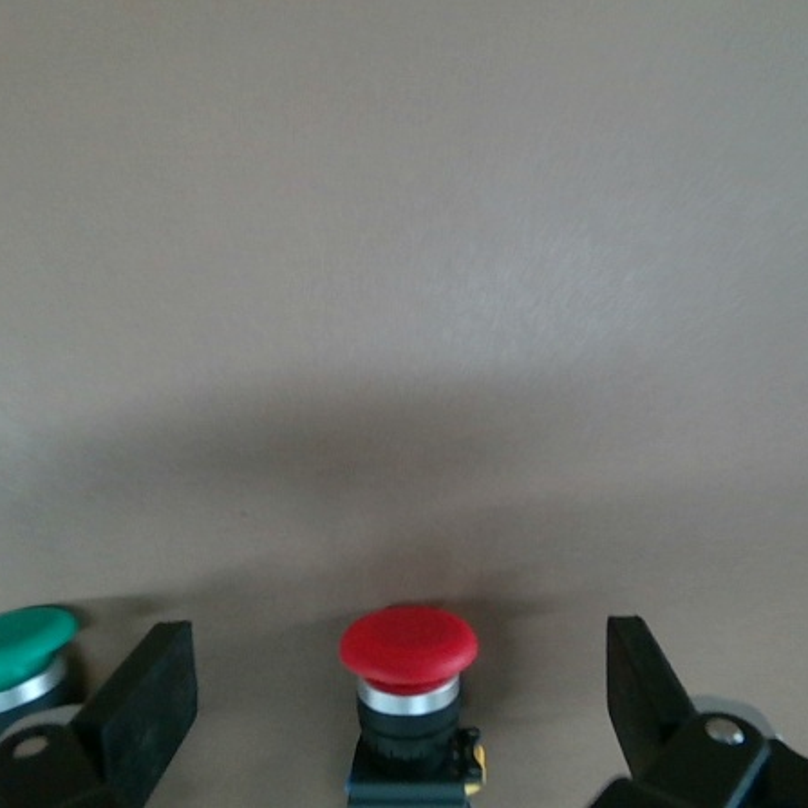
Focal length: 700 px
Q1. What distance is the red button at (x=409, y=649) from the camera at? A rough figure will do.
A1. 8 inches.

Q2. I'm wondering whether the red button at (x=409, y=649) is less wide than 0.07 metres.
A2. Yes

